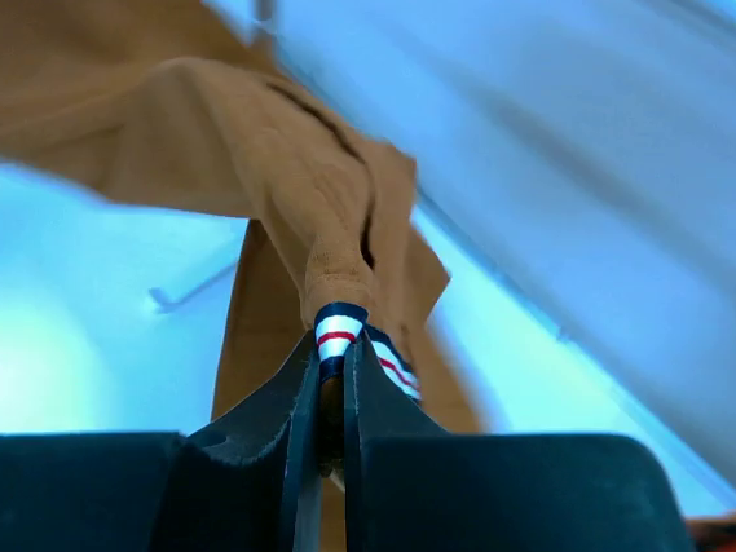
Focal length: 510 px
Q: If you measured from the camera, would pixel (630,172) or the striped waistband at (342,330) be closer?
A: The striped waistband at (342,330) is the nearer one.
Q: How much distance separates the camera from the brown cloth at (316,207)?
A: 6.6 inches, roughly.
Q: Next, the distance between the brown cloth at (316,207) and the striped waistband at (342,330).
A: My estimate is 2.0 inches.
Q: I need to know which of pixel (660,321) and pixel (611,8) is farther from the camera.
A: It's pixel (660,321).
Q: Checking: how far is pixel (171,344) from my camera right now?
A: 23.4 inches, roughly.
Q: What's the range from the camera to pixel (609,21)?
A: Roughly 16.6 inches from the viewpoint.
Q: Measured from the camera, is pixel (510,272) farther than pixel (157,186)?
A: Yes
Q: Calculate the distance from pixel (171,344) to pixel (609,21).
A: About 21.6 inches apart.
